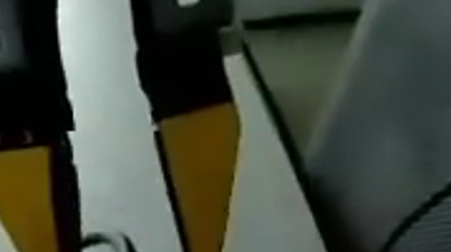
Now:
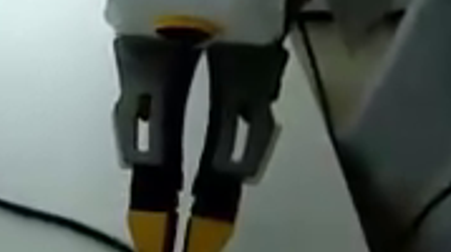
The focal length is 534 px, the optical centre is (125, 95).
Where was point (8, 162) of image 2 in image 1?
out of view
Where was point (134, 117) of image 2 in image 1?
moved
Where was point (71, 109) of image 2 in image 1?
hidden
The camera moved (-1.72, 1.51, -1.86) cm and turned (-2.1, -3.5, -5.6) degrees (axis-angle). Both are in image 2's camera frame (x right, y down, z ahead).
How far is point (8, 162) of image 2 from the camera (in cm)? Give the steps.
Match in image 1: out of view, so can't triangulate
Estimated depth ≈ 43.2 cm
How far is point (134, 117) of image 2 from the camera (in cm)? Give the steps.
Match in image 1: it moved, so can't triangulate
Estimated depth ≈ 26.3 cm
